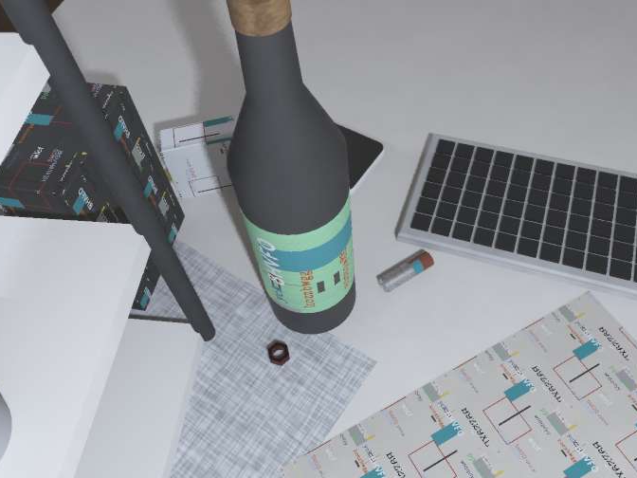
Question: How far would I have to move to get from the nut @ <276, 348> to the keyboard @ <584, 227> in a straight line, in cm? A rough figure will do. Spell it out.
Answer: twenty-nine centimetres

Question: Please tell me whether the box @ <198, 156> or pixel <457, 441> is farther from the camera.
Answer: the box @ <198, 156>

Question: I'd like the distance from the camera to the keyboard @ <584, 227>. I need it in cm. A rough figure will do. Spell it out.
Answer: fifty-two centimetres

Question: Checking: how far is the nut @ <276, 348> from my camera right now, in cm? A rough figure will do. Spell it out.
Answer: fifty centimetres

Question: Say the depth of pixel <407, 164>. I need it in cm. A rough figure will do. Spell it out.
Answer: sixty centimetres

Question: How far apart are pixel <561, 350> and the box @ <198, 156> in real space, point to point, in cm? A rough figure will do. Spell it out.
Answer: thirty-six centimetres

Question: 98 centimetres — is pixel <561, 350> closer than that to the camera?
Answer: yes

